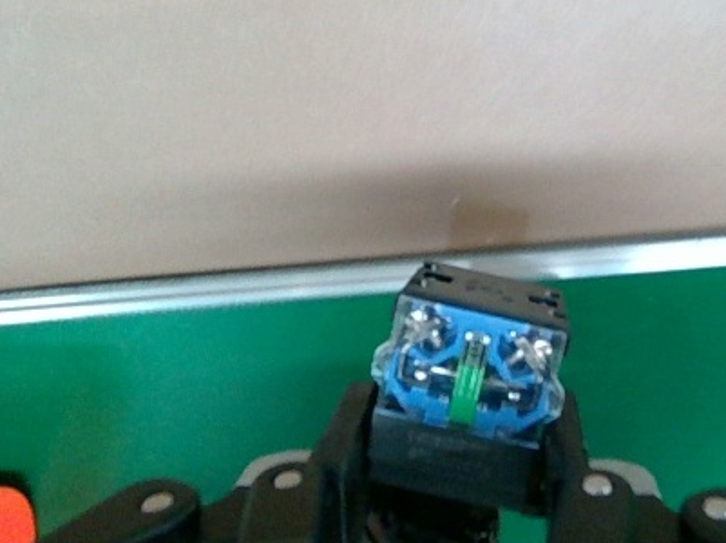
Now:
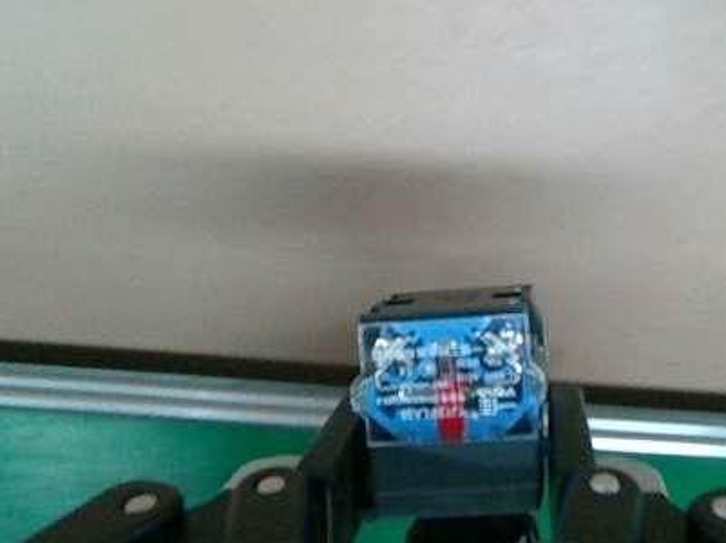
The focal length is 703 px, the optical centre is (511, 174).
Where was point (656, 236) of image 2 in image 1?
[611, 63]
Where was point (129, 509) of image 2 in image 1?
on the gripper
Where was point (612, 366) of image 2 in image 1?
[591, 218]
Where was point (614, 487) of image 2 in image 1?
on the gripper
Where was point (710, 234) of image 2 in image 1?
[672, 50]
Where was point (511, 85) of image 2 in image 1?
out of view
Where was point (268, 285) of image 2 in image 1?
[210, 190]
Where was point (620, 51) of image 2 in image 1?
out of view
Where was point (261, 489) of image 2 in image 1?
on the gripper
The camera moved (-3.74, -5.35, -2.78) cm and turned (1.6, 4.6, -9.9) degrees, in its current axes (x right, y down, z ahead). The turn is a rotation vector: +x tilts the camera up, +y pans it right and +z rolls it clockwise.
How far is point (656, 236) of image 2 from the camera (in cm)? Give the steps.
Match in image 1: (611, 63)
Lens distortion: small
Without the rotation = (611, 63) rotated by (-1.6, -4.6, 9.9) degrees = (570, 98)
Parallax in y = 98 - 236 = -138 px
Pixels from centre = 98 - 174 = -76 px
Depth = (focal length * move down - pixels from centre * move ahead) / parallax = (703 * (-5.35) - (-76) * (-2.78)) / (-138) = (-3761.05 - 211.28) / (-138) = -3972.33 / (-138) = 28.8 cm
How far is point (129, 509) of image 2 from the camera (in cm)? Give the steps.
Match in image 1: it moves with the camera, so can't triangulate
Depth by eye: about 10.7 cm
